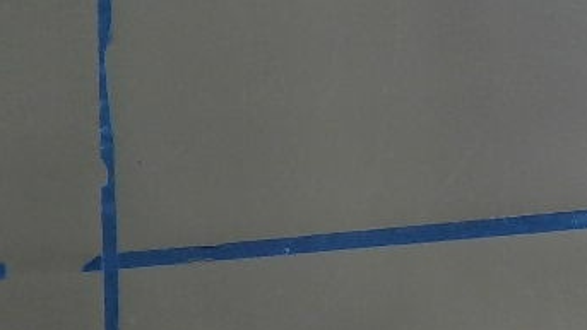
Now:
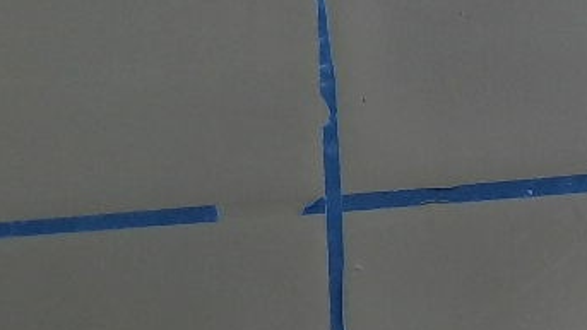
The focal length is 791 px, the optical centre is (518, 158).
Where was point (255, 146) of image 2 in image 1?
[41, 206]
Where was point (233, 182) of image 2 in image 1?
[20, 240]
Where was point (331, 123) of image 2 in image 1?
[109, 184]
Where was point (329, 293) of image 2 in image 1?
out of view
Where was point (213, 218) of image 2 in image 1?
[0, 275]
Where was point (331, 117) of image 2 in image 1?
[109, 178]
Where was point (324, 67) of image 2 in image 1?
[103, 130]
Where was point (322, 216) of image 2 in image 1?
[100, 273]
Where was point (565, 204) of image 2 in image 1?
[319, 261]
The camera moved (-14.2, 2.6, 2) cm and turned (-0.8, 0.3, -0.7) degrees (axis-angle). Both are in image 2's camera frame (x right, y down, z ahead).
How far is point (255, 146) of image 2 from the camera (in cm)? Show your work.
In image 1: (41, 206)
Lens distortion: small
Without the rotation = (41, 206) rotated by (0.8, -0.3, 0.7) degrees = (35, 189)
Disparity in x = 35 − 255 = -220 px
Pixels from centre = 35 − 518 = -483 px
Depth = (focal length × move right − pixels from centre × move ahead) / disparity = (791 × (-14.2) − (-483) × 2) / (-220) = (-11232.2 − (-966)) / (-220) = -10266.2 / (-220) = 46.7 cm
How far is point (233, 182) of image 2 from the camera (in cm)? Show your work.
In image 1: (20, 240)
Lens distortion: small
Without the rotation = (20, 240) rotated by (0.8, -0.3, 0.7) degrees = (14, 223)
Disparity in x = 14 − 233 = -219 px
Pixels from centre = 14 − 518 = -504 px
Depth = (focal length × move right − pixels from centre × move ahead) / disparity = (791 × (-14.2) − (-504) × 2) / (-219) = (-11232.2 − (-1008)) / (-219) = -10224.2 / (-219) = 46.7 cm
